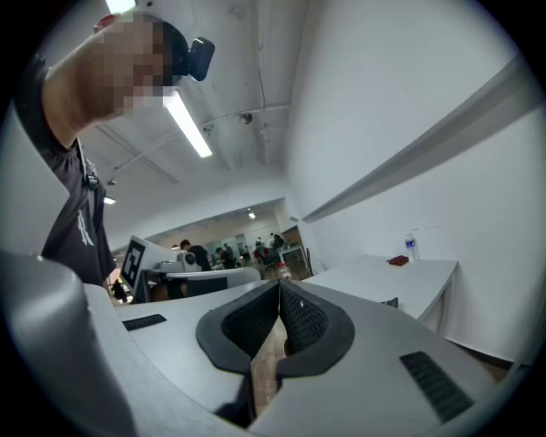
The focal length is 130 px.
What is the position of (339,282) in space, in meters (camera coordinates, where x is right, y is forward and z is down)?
(0.477, 0.822, 0.488)

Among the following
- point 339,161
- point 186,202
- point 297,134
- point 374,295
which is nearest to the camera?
point 374,295

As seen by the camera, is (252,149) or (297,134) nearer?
(297,134)

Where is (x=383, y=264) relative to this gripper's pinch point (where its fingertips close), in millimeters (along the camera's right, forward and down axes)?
(832, 664, 317)

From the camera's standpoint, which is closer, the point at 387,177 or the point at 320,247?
the point at 387,177

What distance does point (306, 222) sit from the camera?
2.610 m

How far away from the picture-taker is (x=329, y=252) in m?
1.931

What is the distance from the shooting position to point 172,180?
2.594 meters

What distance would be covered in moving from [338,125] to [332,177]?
48.4 centimetres

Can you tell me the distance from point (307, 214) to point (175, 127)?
2558 millimetres

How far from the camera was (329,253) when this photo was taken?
193.9 centimetres

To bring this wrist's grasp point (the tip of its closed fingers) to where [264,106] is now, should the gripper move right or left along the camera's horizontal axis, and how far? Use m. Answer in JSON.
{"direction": "left", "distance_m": 0.144}

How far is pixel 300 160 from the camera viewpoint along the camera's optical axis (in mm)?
1852

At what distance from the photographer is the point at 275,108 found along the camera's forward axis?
153.2 centimetres

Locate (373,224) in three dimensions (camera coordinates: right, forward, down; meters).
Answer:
(0.859, 0.961, 0.082)

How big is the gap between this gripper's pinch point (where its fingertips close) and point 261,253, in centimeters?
453.3

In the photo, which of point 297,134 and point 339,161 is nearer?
point 339,161

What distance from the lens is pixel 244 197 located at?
9.066 ft

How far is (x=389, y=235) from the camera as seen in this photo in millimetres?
797

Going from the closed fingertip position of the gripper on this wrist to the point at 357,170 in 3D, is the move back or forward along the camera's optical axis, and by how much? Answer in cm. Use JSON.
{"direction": "forward", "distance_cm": 74.0}

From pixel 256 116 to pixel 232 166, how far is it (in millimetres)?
1347

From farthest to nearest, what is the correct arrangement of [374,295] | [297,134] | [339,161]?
[297,134] > [339,161] > [374,295]

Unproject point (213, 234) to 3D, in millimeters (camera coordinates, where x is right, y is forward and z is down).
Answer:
(-2279, 4500, 699)

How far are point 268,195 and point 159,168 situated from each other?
2.506 meters

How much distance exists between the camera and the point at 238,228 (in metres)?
4.629

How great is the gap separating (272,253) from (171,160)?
12.650ft

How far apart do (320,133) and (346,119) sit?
42.5 cm
